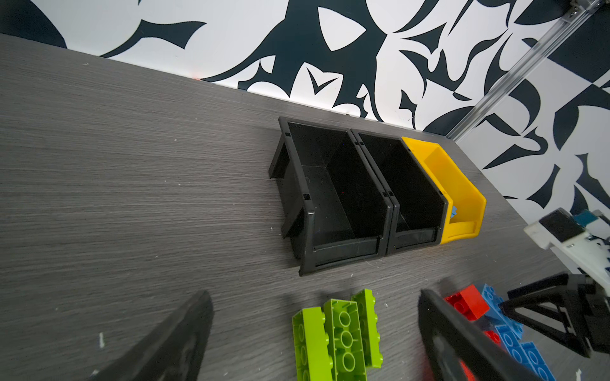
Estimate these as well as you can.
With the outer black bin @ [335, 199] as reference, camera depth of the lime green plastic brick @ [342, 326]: closer.
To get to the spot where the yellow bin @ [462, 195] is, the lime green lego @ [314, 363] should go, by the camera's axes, 0.28 meters right, 0.12 meters up and 0.23 meters forward.
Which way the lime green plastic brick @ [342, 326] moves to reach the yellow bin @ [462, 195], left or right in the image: right.
